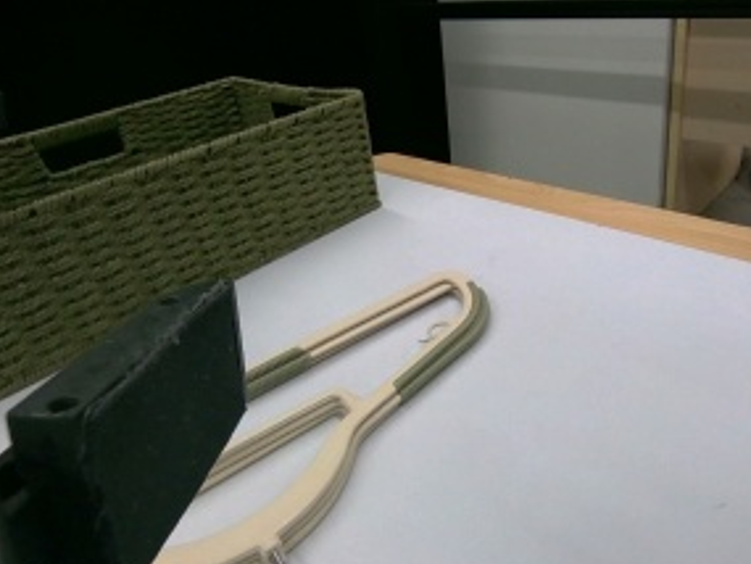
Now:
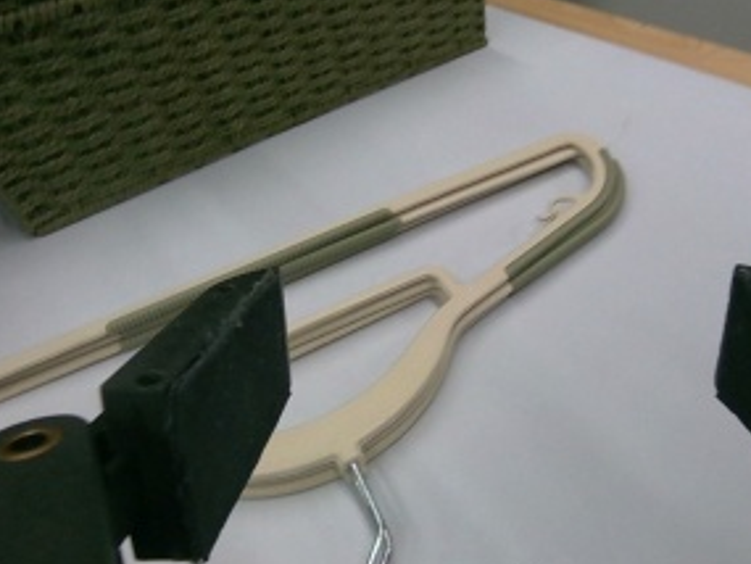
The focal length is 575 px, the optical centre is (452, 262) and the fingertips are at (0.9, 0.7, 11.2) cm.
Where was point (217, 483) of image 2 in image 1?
[146, 512]
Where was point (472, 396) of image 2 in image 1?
[372, 487]
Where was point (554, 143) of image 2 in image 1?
[433, 280]
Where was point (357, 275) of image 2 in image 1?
[274, 404]
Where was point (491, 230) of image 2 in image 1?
[383, 356]
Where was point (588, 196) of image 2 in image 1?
[459, 319]
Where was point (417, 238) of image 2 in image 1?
[324, 370]
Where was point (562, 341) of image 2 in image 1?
[442, 434]
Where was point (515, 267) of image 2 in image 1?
[401, 381]
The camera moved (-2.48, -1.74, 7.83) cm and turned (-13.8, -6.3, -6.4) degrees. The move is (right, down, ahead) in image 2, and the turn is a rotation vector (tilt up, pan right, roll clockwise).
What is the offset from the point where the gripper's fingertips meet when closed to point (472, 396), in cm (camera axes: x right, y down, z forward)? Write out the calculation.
In image 1: (372, 487)
Lens distortion: small
Corrected for the turn = (372, 487) rotated by (13.8, 6.3, 6.4) degrees = (423, 331)
Shift in y = 331 − 396 = -65 px
Pixels from centre = 331 − 262 = 69 px
Depth = (focal length × move down − pixels from centre × move ahead) / shift = (575 × (-1.74) − 69 × 7.83) / (-65) = (-1000.5 − 540.27) / (-65) = -1540.77 / (-65) = 23.7 cm
Right of the camera = (x − centre x) × depth / focal length = (472 − 452) × 23.7 / 575 = 0.8 cm
Down from the camera = (y − centre y) × depth / focal length = (396 − 262) × 23.7 / 575 = 5.5 cm
From the fingertips = (right, down, depth) − fingertips = (0.8, 5.5, 23.7) − (0.9, 0.7, 11.2) = (-0.1, 4.8, 12.5) cm
Would the fingertips close on that exact spot? no
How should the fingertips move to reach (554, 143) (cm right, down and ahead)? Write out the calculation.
In image 1: (433, 280)
Lens distortion: small
Corrected for the turn = (433, 280) rotated by (13.8, 6.3, 6.4) degrees = (503, 141)
Shift in x = 503 − 554 = -51 px
Pixels from centre = 503 − 452 = 51 px
Depth = (focal length × move right − pixels from centre × move ahead) / shift = (575 × (-2.48) − 51 × 7.83) / (-51) = (-1426 − 399.33) / (-51) = -1825.33 / (-51) = 35.8 cm
Right of the camera = (x − centre x) × depth / focal length = (554 − 452) × 35.8 / 575 = 6.4 cm
Down from the camera = (y − centre y) × depth / focal length = (143 − 262) × 35.8 / 575 = -7.4 cm
From the fingertips = (right, down, depth) − fingertips = (6.4, -7.4, 35.8) − (0.9, 0.7, 11.2) = (5.5, -8.1, 24.6) cm
Would the fingertips close on that exact spot? no
